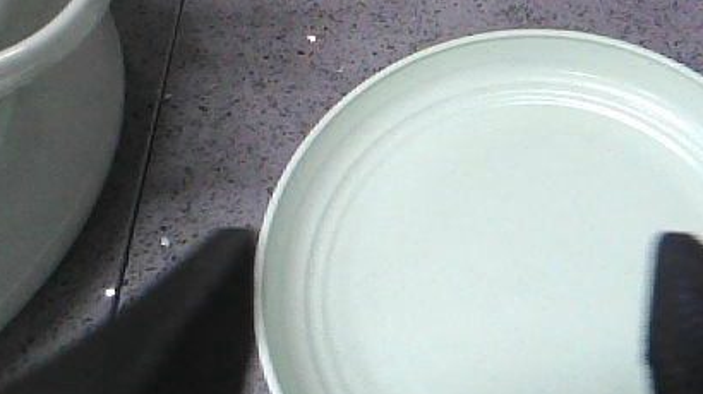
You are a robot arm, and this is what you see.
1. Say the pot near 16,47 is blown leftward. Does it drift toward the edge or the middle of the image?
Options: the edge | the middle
the edge
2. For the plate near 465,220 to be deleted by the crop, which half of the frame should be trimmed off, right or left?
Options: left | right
right
